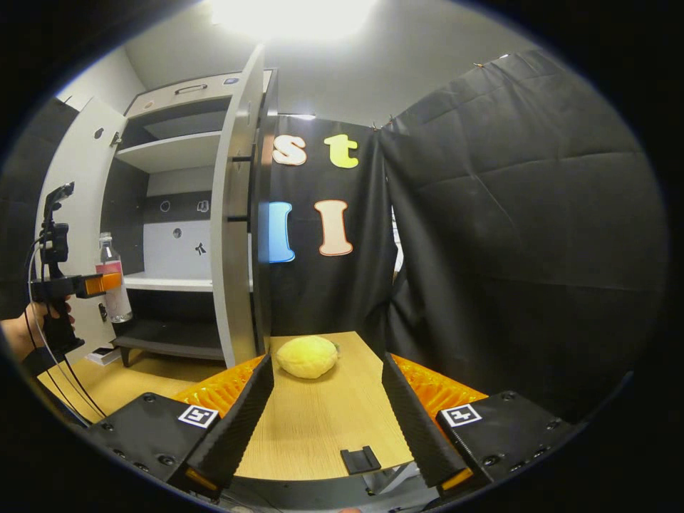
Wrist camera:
the wooden table at (312, 427) camera depth - 38.5 centimeters
pixel of the cabinet - (169, 150)
